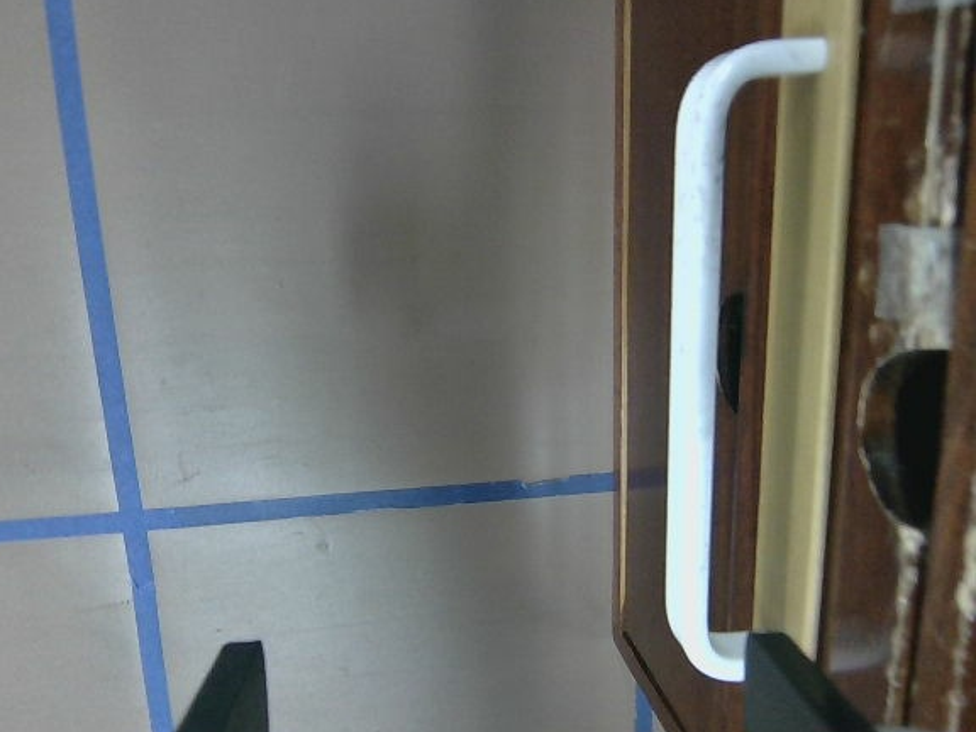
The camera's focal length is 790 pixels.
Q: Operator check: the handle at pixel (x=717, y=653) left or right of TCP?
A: right
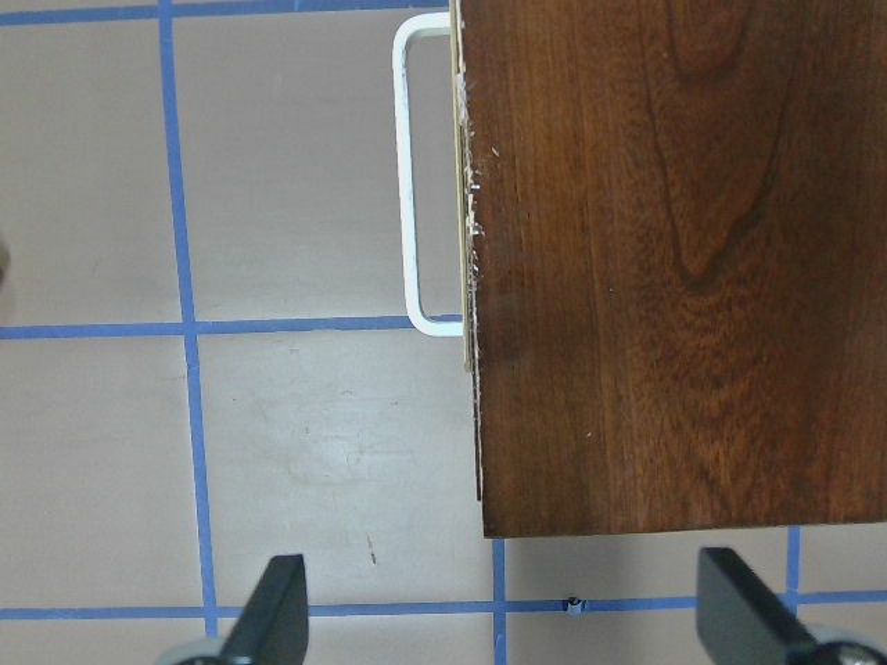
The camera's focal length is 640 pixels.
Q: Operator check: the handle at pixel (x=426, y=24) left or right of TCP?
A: left
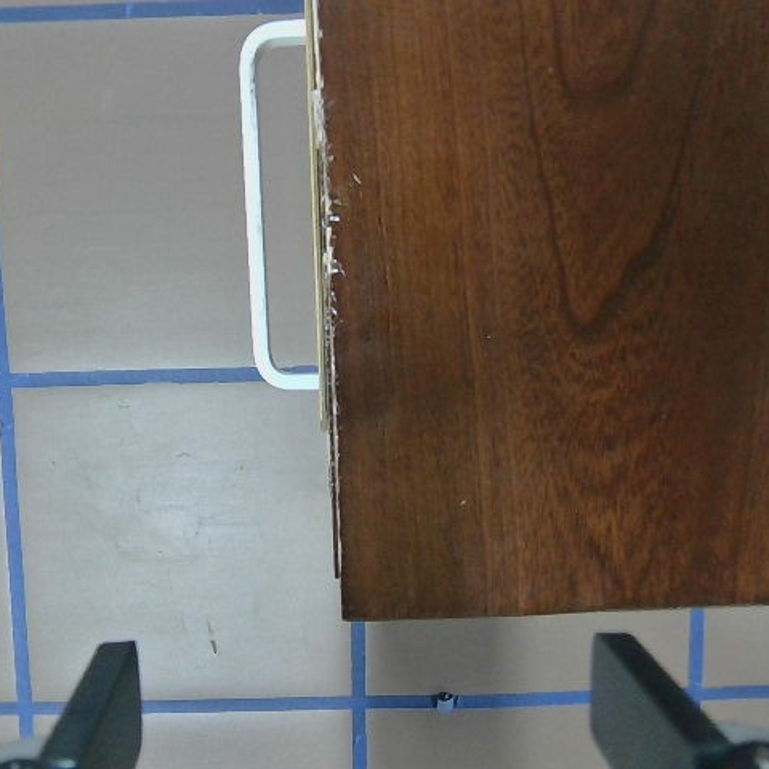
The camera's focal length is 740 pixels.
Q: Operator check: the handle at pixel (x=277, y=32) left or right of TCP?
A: left
